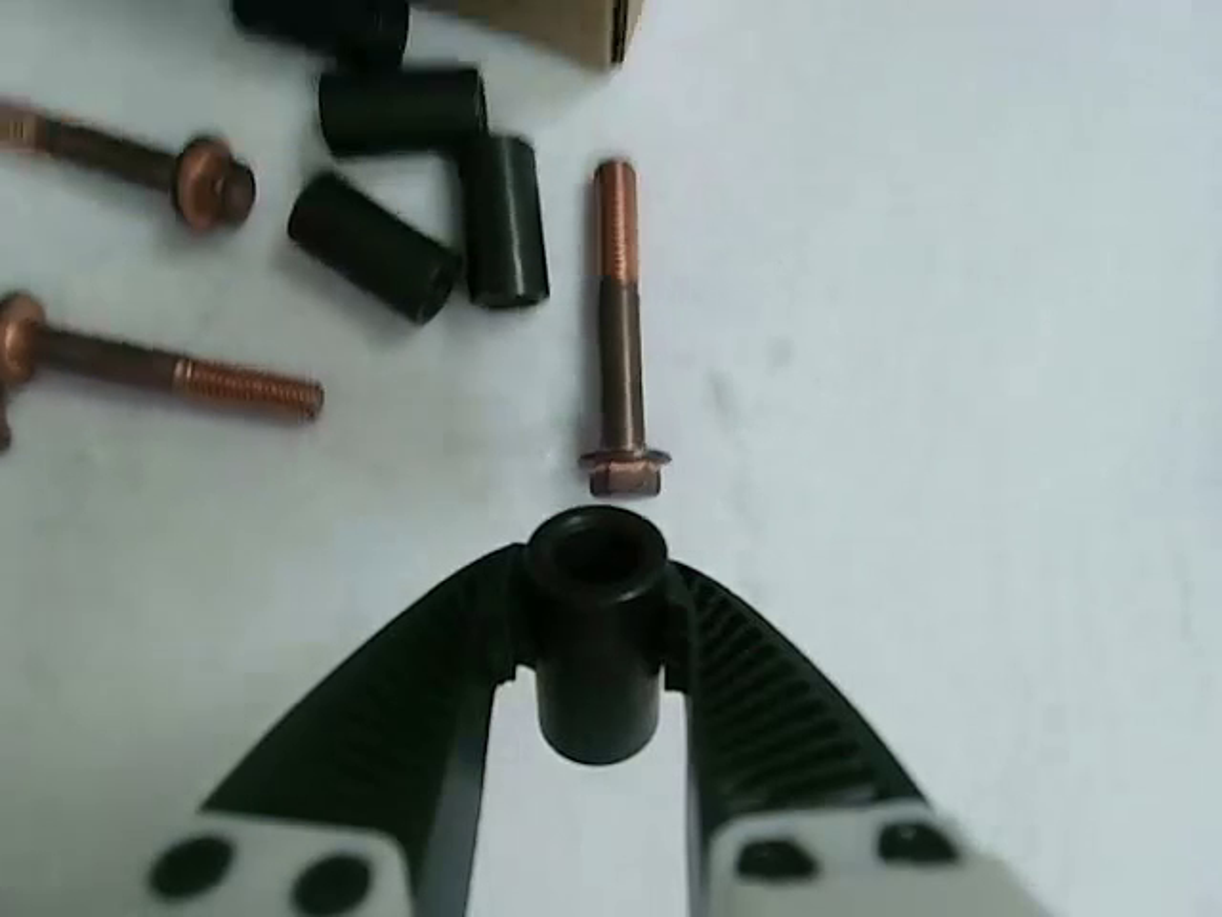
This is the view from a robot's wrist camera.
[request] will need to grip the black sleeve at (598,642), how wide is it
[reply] 2.0 cm
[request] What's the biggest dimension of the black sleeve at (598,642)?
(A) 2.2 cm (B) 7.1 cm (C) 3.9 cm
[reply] C
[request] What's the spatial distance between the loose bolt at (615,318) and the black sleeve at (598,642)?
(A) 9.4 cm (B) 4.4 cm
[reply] A
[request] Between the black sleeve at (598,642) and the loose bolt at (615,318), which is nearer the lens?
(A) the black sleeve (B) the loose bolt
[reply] A
